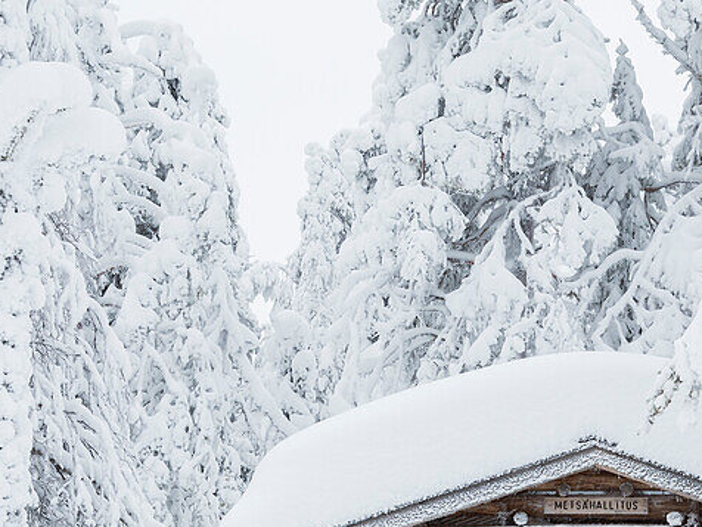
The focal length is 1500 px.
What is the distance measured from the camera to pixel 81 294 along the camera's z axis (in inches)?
593

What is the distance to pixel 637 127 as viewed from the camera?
23.3 metres

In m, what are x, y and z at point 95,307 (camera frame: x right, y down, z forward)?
(-2.73, 0.48, 16.46)

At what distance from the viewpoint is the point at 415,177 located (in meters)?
21.9

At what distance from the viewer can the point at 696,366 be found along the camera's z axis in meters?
10.5

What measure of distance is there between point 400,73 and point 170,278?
4930 millimetres

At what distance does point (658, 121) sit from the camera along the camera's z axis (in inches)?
1293

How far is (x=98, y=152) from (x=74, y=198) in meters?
5.57

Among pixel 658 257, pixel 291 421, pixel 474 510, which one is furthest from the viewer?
pixel 291 421

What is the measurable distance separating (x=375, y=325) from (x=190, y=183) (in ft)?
11.6

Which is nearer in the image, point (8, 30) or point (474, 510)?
point (8, 30)

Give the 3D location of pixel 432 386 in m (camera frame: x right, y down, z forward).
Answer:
(0.87, 1.30, 15.95)

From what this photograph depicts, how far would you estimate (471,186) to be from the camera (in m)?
21.2

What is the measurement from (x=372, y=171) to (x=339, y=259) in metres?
1.41

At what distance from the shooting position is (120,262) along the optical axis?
813 inches

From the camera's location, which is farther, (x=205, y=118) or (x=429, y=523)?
(x=205, y=118)

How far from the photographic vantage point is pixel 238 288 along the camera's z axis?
26.2 metres

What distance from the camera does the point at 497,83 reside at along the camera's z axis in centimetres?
2151

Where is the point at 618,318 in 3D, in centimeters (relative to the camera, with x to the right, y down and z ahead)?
(392, 80, 2176)

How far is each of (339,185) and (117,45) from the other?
4582mm

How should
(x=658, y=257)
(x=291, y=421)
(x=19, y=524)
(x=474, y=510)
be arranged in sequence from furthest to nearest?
(x=291, y=421) → (x=658, y=257) → (x=474, y=510) → (x=19, y=524)

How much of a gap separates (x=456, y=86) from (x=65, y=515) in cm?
882

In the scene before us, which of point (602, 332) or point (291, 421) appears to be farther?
point (291, 421)
